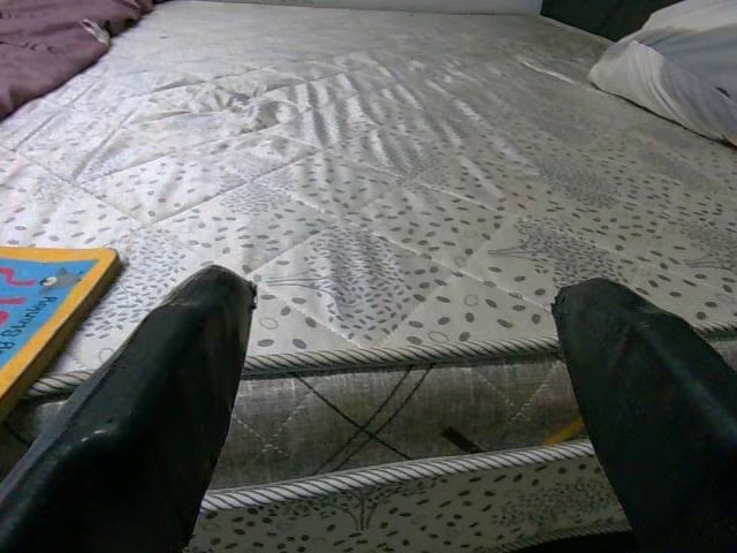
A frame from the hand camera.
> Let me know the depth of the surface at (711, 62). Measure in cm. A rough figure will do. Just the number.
61
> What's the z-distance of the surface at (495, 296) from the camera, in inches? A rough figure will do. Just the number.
12
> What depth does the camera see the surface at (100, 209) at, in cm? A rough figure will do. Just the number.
36
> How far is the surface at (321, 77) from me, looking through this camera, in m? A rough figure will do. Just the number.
0.72
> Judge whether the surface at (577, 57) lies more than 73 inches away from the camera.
Nope
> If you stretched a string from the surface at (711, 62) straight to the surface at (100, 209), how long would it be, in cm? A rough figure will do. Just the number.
73
